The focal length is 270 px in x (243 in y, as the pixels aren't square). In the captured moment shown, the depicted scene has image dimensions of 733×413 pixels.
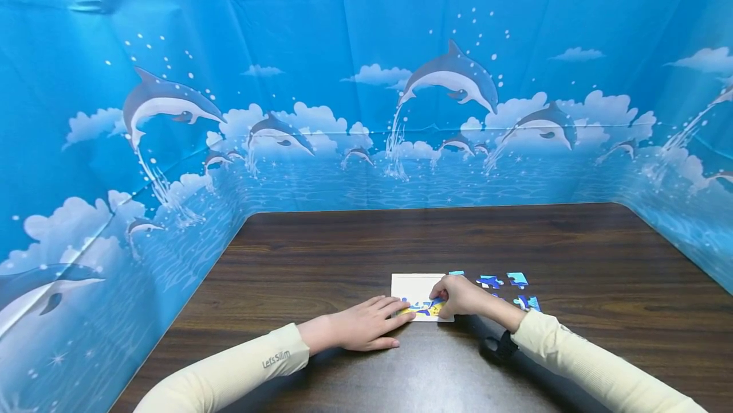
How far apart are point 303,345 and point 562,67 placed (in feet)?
2.19

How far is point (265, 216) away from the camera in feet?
2.60

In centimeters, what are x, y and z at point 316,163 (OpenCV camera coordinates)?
(-14.6, -11.8, 67.5)

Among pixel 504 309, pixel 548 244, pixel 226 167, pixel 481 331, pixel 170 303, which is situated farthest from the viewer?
pixel 226 167

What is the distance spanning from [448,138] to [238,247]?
582 millimetres

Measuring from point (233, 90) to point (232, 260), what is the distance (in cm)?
42.1

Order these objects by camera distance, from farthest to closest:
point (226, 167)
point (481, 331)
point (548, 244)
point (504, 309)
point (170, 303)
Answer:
point (226, 167), point (548, 244), point (170, 303), point (481, 331), point (504, 309)

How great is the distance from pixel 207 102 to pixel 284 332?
53.9cm

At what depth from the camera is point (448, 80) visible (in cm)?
52.5

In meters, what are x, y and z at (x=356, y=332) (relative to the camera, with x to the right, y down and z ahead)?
(-0.028, 0.211, 0.407)

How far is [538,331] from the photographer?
0.33m

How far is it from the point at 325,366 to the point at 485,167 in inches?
21.88

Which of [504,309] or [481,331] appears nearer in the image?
[504,309]

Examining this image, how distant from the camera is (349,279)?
0.56 m

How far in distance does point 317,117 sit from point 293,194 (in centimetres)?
25.4

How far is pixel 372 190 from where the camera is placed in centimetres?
71.4

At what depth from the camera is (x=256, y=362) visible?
327 mm

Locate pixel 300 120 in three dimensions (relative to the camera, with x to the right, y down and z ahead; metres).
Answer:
(-0.167, -0.213, 0.605)

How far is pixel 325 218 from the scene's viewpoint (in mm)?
764

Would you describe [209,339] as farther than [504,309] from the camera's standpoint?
Yes

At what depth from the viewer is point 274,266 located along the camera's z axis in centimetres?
61.3

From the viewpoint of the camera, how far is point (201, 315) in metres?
0.53

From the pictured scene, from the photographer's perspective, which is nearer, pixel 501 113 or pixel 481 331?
pixel 481 331
